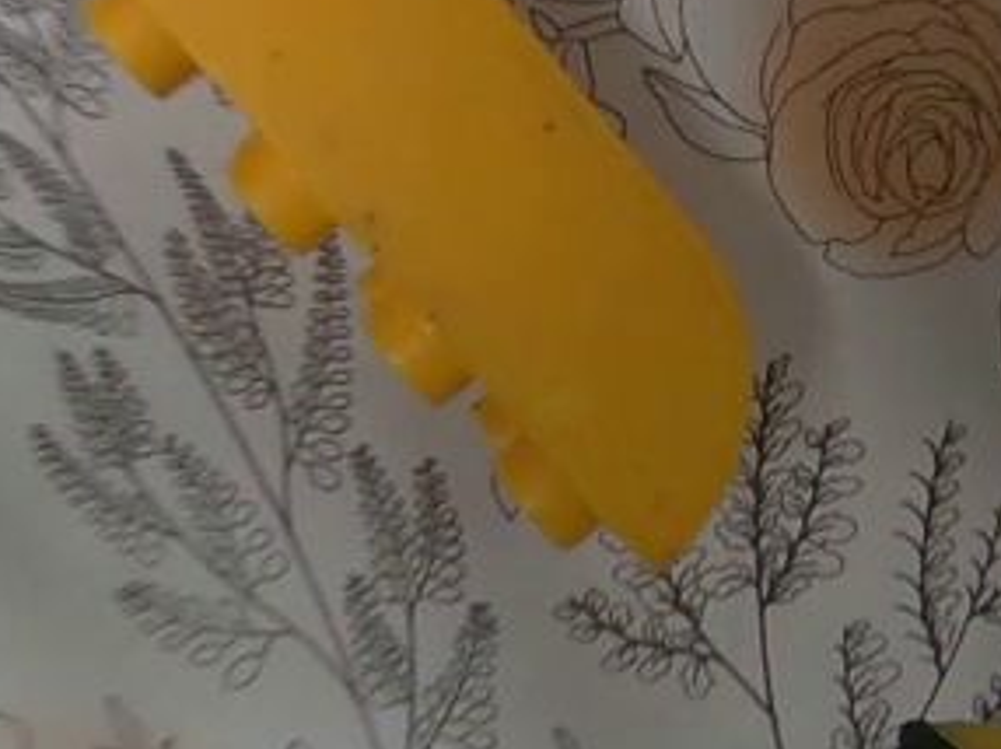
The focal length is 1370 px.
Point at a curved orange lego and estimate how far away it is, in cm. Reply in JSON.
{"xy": [428, 246], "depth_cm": 9.9}
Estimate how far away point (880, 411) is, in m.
0.13
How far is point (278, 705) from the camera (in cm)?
13.8
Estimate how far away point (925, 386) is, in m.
0.13
